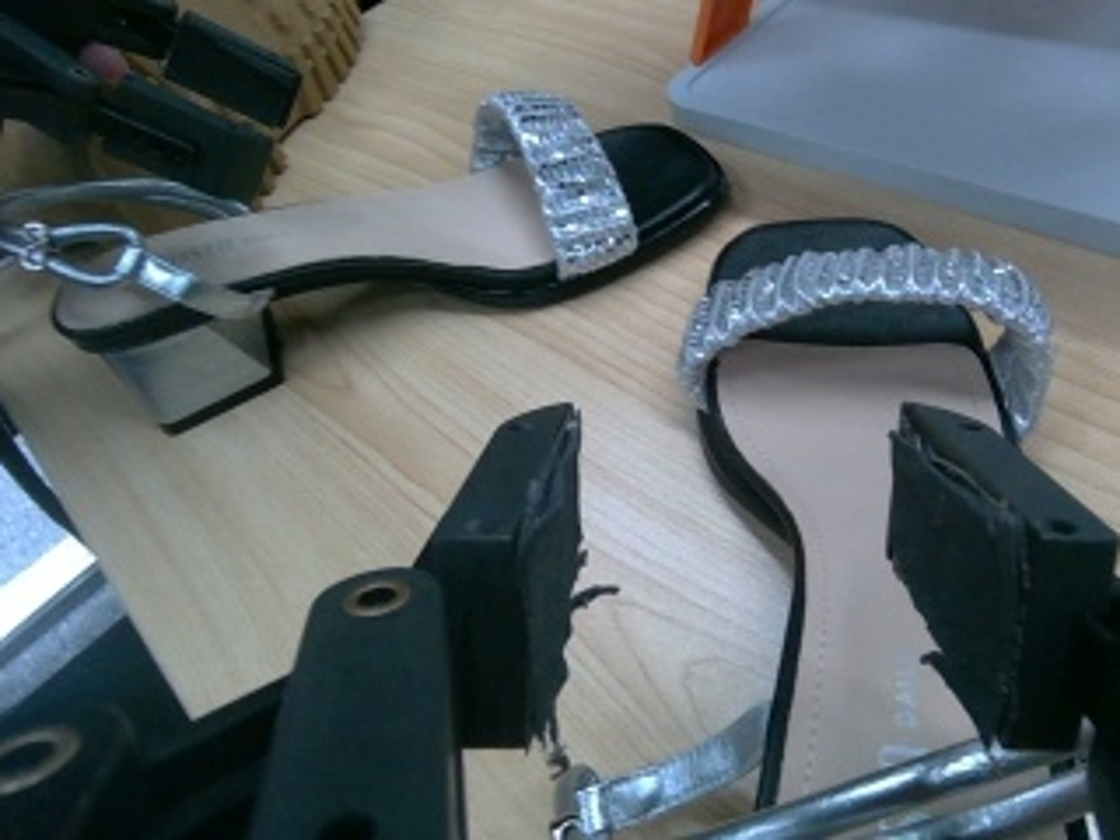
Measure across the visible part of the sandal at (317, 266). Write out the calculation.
Actual span: about 24.0 cm
Edge pixels: (53, 321), (722, 184)
Apparent span = sqrt((722 - 53)^2 + (321 - 184)^2) = 683 px
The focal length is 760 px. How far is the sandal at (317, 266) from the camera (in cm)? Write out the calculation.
Depth = focal length * actual span / apparent span = 760 * 24.0 / 683 = 26.7 cm
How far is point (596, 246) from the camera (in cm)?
27.1
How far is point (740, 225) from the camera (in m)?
0.295
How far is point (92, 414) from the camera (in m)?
0.305
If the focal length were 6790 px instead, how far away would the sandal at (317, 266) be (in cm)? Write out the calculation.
Depth = focal length * actual span / apparent span = 6790 * 24.0 / 683 = 238.6 cm
